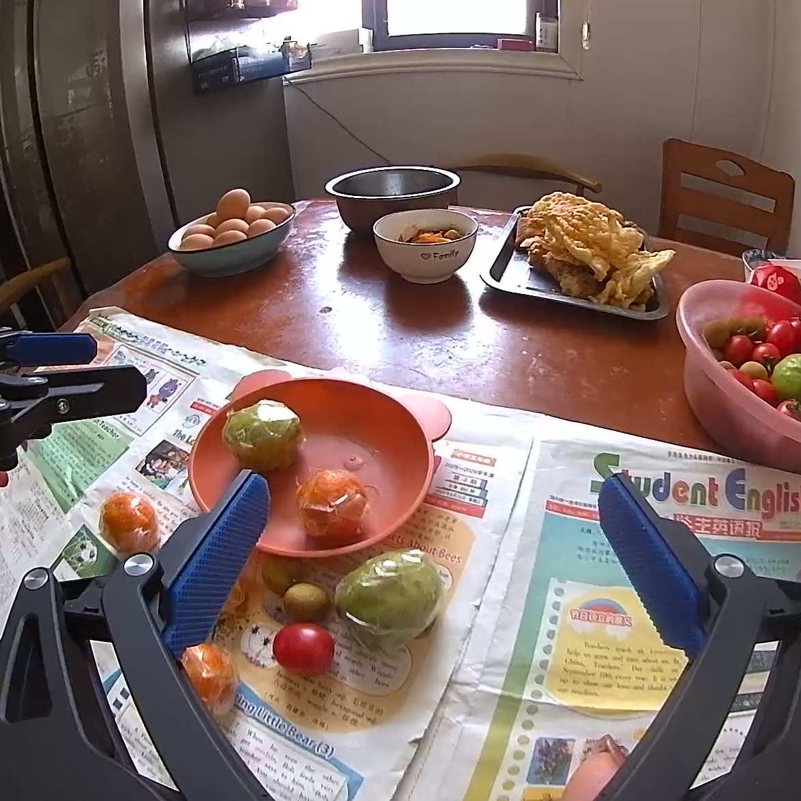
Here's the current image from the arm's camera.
By true physical size, the smaller of the red tomato near (302,647) and the white bowl near (424,264) is the red tomato.
direction to move the green fruit near (793,381) to reach the white bowl near (424,264), left or right: left
If the robot picked up the red tomato near (302,647), it would carry it to the white bowl near (424,264) by moving it to the right in the frame.
The orange plate near (371,434), compared to the green fruit near (793,381), appears on the left side in the image.
the red tomato near (302,647) is the destination; in depth from the camera, the orange plate near (371,434) goes closer
Distance to the camera of the white bowl near (424,264), compared with the red tomato near (302,647): farther.
toward the white bowl near (424,264), the camera-relative depth direction for the green fruit near (793,381): farther
Vertical direction of the red tomato near (302,647) from the white bowl near (424,264) in the frame: down
